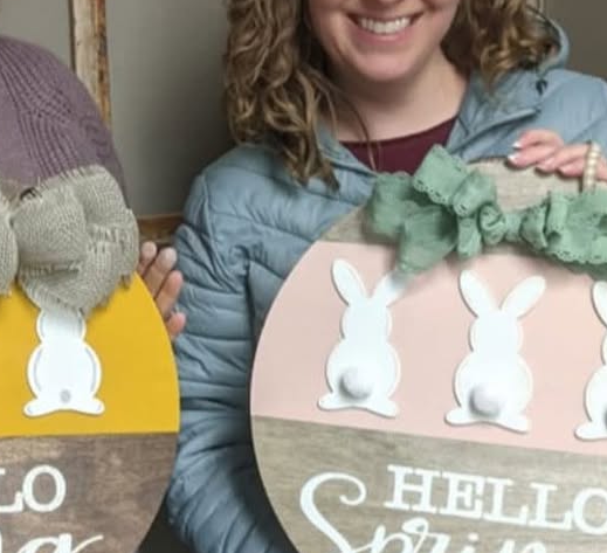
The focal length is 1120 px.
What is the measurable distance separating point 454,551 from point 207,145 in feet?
2.47

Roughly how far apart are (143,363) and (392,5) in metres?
0.42

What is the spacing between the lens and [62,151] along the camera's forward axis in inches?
44.8

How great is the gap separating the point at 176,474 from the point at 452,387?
333 mm

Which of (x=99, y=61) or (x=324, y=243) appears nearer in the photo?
(x=324, y=243)

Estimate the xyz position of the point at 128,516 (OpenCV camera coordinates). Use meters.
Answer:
(-0.16, 0.21, 0.99)

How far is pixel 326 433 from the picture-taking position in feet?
3.34

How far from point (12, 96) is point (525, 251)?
539 millimetres

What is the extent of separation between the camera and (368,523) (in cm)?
102

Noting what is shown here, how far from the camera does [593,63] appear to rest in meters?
1.58

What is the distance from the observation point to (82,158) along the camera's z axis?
45.4 inches

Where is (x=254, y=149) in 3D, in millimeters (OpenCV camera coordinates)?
(-53, -137, 1197)

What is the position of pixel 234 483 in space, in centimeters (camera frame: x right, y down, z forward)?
(-7, 21, 117)

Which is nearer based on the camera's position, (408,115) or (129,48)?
(408,115)

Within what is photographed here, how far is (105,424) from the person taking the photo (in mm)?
976

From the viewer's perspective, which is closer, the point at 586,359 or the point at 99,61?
the point at 586,359

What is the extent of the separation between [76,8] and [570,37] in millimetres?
704

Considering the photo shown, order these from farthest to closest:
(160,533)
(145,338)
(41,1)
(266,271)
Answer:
(160,533) → (41,1) → (266,271) → (145,338)

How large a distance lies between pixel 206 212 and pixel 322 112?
0.16m

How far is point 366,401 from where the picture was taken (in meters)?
1.01

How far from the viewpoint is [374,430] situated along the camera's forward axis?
1.01 metres

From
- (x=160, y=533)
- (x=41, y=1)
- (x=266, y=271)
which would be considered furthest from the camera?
(x=160, y=533)

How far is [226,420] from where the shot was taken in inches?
46.6
